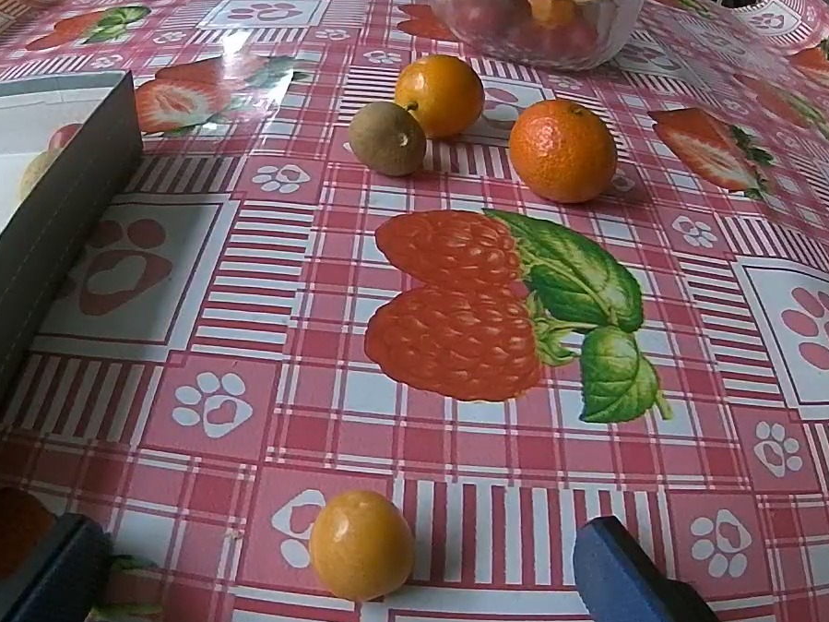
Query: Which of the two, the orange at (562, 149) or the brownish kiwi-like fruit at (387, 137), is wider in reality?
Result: orange
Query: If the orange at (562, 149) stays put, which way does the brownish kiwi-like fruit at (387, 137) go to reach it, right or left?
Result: right
